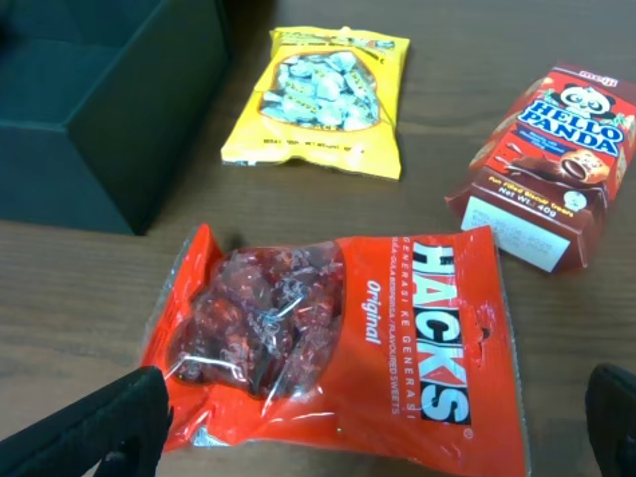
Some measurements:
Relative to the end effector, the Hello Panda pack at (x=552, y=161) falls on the right.
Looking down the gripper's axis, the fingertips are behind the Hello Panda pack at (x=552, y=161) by 15.9 cm.
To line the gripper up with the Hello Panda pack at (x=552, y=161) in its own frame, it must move 1.2 cm up.
